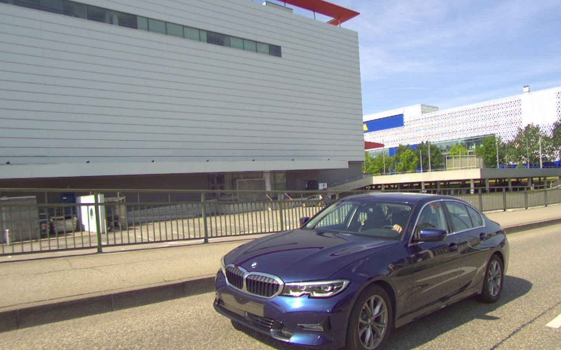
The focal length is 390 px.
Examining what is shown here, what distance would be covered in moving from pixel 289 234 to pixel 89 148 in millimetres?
39500

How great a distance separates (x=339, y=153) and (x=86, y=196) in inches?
1635

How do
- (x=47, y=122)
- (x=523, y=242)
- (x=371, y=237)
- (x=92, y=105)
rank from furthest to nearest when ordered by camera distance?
(x=92, y=105), (x=47, y=122), (x=523, y=242), (x=371, y=237)

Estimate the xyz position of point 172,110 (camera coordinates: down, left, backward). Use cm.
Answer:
(-724, 1267, -4513)

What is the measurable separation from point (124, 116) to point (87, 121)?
13.1 feet

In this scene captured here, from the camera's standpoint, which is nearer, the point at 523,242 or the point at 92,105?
the point at 523,242

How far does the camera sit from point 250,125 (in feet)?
172

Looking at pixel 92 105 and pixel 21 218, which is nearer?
pixel 21 218

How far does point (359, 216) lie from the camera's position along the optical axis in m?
5.90

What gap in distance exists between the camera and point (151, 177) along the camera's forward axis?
43652mm

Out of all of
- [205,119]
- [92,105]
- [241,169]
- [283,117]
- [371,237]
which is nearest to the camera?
[371,237]

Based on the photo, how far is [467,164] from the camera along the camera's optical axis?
184ft

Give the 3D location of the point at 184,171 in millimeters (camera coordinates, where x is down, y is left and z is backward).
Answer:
(-323, 10031, -40305)

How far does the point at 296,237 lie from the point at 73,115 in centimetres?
4018

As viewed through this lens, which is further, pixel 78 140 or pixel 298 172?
pixel 298 172

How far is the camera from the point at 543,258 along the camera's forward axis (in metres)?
8.67

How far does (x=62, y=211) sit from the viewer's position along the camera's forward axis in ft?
112

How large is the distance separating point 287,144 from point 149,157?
68.5 feet

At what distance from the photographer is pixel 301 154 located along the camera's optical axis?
58301mm

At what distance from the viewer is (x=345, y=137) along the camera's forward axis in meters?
64.9

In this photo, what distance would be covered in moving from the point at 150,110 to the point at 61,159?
1085 centimetres

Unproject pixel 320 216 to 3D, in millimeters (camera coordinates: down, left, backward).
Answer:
(583, -568, -5713)

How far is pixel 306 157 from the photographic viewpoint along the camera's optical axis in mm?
58930
